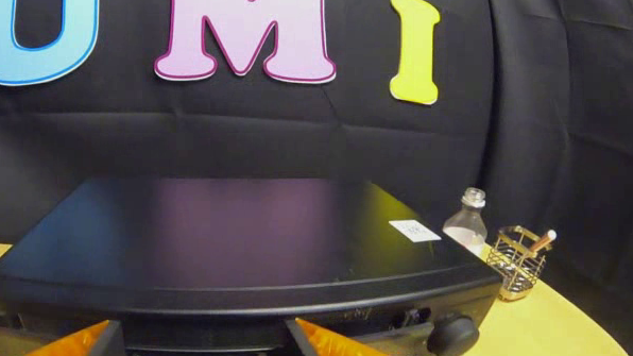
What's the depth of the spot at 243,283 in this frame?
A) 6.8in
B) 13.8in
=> A
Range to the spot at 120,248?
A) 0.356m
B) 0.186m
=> B
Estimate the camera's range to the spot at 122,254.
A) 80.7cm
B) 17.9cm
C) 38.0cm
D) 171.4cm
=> B
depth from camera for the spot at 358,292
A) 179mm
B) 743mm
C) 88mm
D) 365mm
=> A
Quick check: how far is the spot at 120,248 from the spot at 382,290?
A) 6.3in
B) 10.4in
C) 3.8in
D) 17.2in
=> A
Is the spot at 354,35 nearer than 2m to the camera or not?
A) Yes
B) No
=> A
